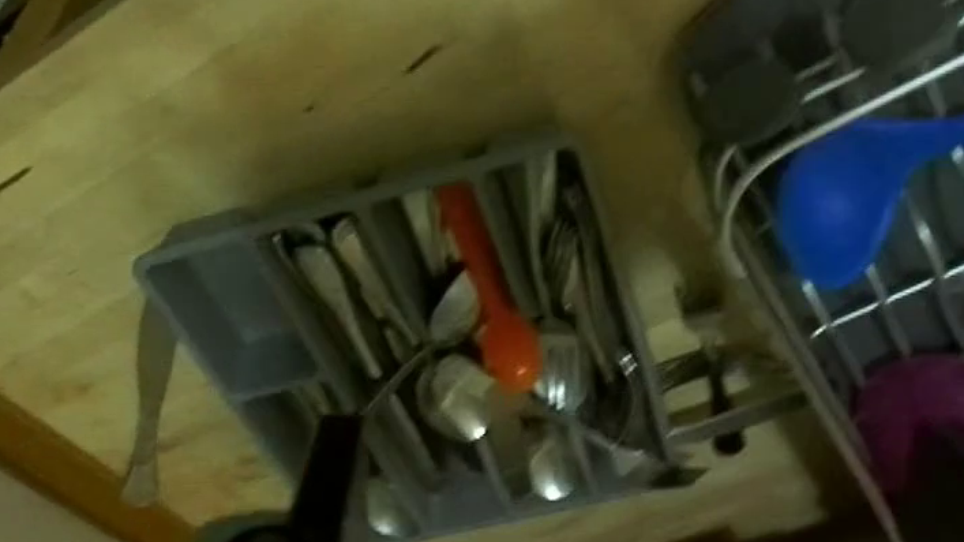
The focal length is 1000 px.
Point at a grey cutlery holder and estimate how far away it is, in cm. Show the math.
Position in the image: (273, 347)
Endpoints: (227, 403), (631, 301)
Span in pixels = √((631 − 227)² + (403 − 301)²) = 417 px
Actual span ≈ 25.3 cm
Depth = focal length × actual span / span in pixels = 1000 × 25.3 / 417 = 60.7 cm
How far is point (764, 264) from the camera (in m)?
0.52
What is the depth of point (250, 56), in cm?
51.0
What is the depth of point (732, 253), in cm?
47.4
